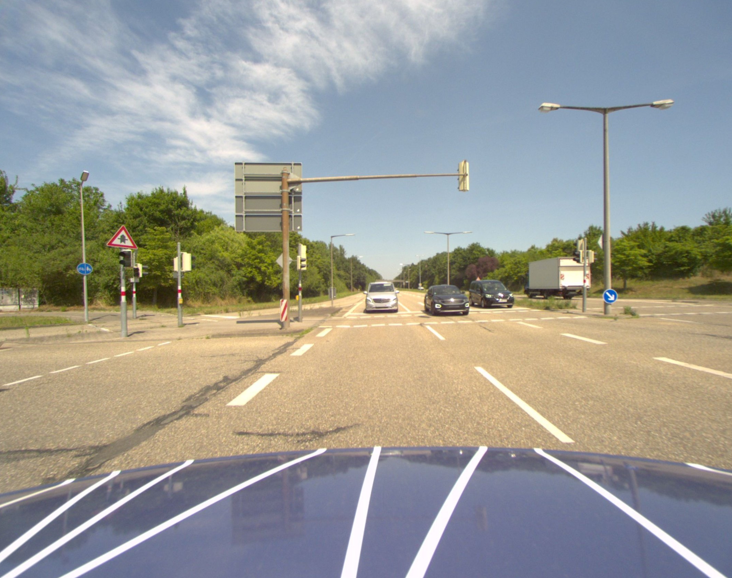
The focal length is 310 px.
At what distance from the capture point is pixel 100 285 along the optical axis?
24769mm

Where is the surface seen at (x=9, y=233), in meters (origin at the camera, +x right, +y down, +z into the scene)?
(-27.25, -4.25, 25.15)

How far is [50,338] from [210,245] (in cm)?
2086

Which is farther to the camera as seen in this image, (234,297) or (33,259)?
(234,297)

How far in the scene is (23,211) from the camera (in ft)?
94.9

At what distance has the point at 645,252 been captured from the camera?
107 feet

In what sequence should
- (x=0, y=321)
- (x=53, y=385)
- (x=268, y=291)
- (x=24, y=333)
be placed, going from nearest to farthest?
(x=53, y=385), (x=24, y=333), (x=0, y=321), (x=268, y=291)

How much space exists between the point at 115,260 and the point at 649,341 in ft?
103

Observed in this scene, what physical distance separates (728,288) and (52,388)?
155ft

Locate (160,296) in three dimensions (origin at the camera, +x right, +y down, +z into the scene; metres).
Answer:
(-17.46, 0.67, 27.40)

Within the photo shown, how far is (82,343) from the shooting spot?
10772 mm

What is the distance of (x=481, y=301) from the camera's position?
19.6m

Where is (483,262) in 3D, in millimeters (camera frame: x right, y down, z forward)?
(28170, -6231, 73489)

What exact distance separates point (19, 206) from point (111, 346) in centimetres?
3117

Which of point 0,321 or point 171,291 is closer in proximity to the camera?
point 0,321

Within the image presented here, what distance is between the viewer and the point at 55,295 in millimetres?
22250

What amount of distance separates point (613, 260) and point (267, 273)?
38344 mm

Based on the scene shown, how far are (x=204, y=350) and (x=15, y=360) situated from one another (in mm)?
4513

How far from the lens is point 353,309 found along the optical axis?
73.4ft

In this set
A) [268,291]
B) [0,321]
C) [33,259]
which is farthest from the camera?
[268,291]

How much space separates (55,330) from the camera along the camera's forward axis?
48.9ft

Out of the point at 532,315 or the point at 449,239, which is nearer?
the point at 532,315

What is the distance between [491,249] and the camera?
251 feet
